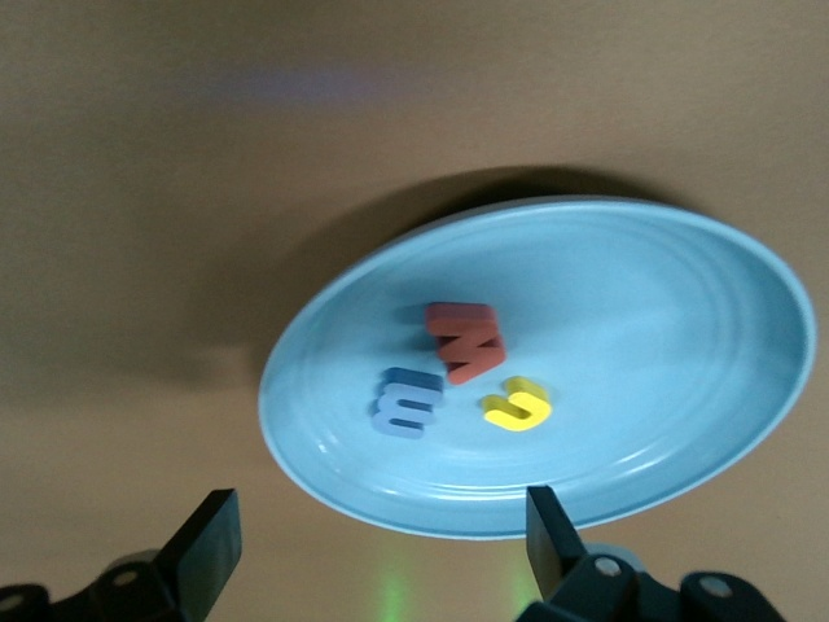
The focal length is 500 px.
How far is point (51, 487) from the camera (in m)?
0.259
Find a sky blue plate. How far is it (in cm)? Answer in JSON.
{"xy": [666, 331], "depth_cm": 18.6}
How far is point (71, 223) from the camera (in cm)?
15.1
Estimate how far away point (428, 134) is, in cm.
13.6
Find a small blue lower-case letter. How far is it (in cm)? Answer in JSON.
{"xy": [407, 401], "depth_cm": 20.5}
